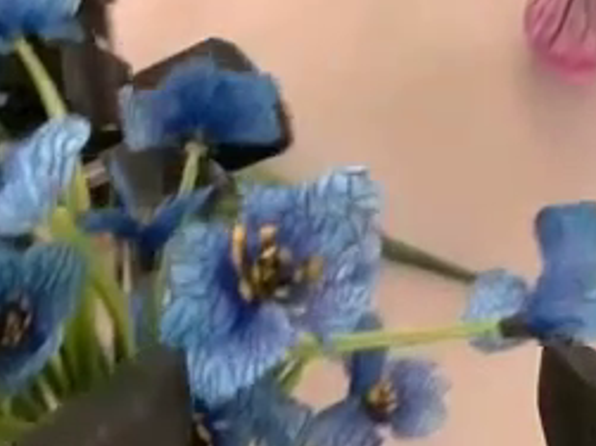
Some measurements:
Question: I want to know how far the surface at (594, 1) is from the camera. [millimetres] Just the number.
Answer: 425

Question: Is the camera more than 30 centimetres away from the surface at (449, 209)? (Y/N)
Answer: Y

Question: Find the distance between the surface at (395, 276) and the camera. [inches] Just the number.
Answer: 17.1

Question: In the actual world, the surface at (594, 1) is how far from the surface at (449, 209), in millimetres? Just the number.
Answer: 139

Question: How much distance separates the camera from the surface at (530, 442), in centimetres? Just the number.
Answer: 37.7

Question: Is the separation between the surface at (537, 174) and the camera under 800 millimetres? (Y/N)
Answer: Y

